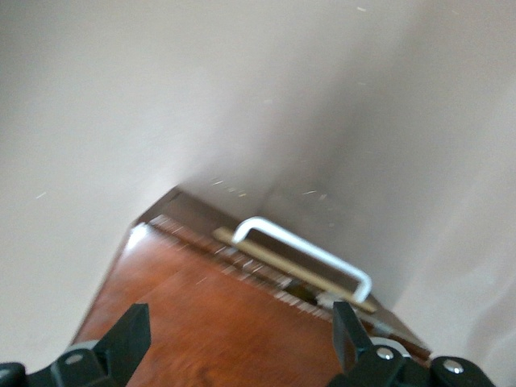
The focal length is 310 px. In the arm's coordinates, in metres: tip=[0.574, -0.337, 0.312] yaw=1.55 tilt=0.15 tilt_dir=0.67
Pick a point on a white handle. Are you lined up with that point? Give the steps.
White handle: pixel (262, 225)
Spot straight below the gripper: (233, 196)
Error right in the picture ≈ 0.028 m
Error up in the picture ≈ -0.002 m
Picture right, in the arm's axes = (cos(yaw), sin(yaw)) = (cos(1.55), sin(1.55)) = (0.021, 1.000)
Picture up, in the arm's axes = (-sin(yaw), cos(yaw)) = (-1.000, 0.021)
Move = error right × picture right + error up × picture up = 0.028 × (0.021, 1.000) + (-0.002) × (-1.000, 0.021) = (0.003, 0.028) m
Target = tip + move = (0.574, -0.337) + (0.003, 0.028) = (0.577, -0.309) m
Length of the move = √(0.003² + 0.028²) = 0.028 m
Lined up (within 0.02 m)? 0.028 ≥ 0.02, so no
